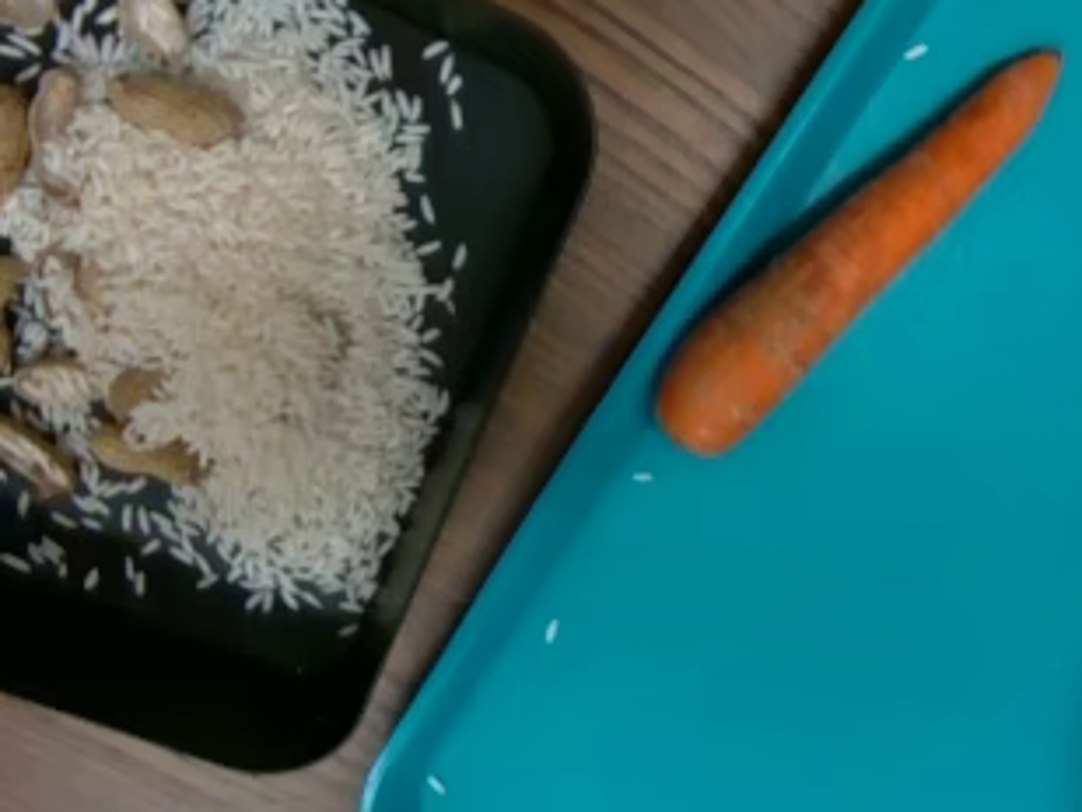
lens-to-carrot distance:
26.8 centimetres
longest extent of the carrot:
12.6 centimetres
width of the carrot in scene:
2.1 centimetres
